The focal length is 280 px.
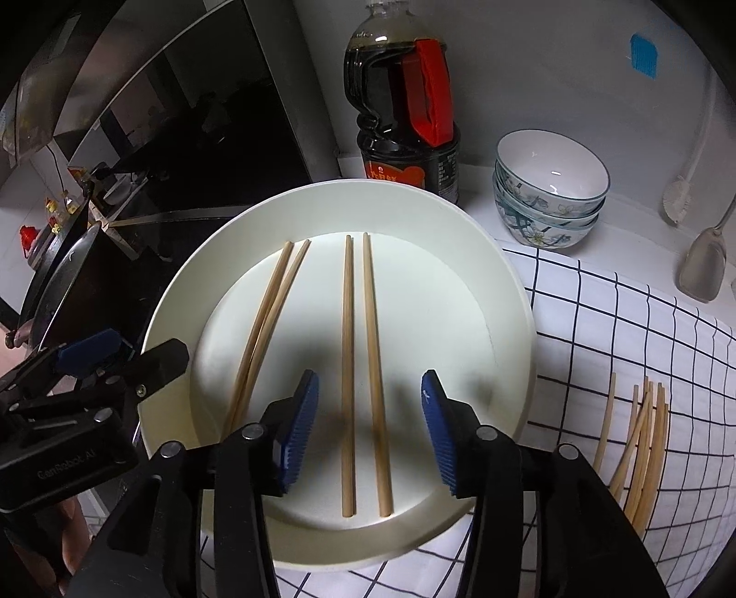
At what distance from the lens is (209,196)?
1.254 feet

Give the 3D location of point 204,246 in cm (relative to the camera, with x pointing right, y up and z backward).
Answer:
(-15.7, 6.4, -23.0)

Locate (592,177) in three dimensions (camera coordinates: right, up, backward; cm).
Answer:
(20.4, 12.5, -17.6)

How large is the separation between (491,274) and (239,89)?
1.006 ft

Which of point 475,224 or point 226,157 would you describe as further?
point 226,157

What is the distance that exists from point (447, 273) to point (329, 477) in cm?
18.3

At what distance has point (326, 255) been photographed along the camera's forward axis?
266 millimetres

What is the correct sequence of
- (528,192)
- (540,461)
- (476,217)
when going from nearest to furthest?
1. (540,461)
2. (528,192)
3. (476,217)

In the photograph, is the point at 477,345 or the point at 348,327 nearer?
the point at 477,345

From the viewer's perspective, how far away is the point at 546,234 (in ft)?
0.703

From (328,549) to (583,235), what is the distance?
1.038 ft

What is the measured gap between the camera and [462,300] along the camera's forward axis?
0.216 meters

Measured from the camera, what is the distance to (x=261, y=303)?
0.251 meters

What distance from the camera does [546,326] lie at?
21.4cm

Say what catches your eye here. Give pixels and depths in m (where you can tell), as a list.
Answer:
- brush (676, 193)
- soy sauce bottle (405, 115): 0.195 m
- checked cloth (598, 331): 0.198 m
- white plate (322, 193): 0.243 m
- spatula (702, 267)

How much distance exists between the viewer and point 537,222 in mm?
208

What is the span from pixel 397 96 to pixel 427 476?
282 mm

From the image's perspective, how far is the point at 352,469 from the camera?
168 mm
